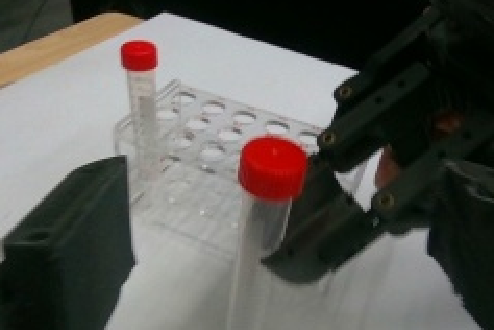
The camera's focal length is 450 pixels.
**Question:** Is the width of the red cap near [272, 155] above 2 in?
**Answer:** Nope.

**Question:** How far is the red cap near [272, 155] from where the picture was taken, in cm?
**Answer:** 14.1 cm, roughly.

